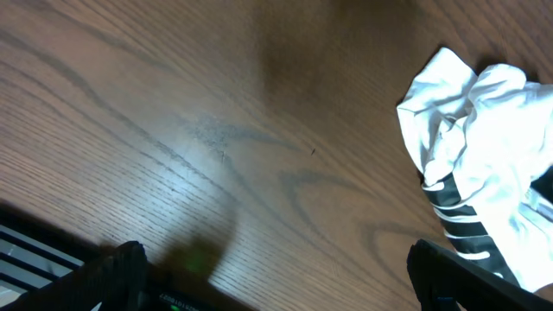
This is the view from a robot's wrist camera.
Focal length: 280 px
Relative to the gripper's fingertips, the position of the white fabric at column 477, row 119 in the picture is higher.
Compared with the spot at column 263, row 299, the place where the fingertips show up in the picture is higher.
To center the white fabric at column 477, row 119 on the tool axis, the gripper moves 21.1 centimeters right and 2.2 centimeters down.
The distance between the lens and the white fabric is 29.4 centimeters.
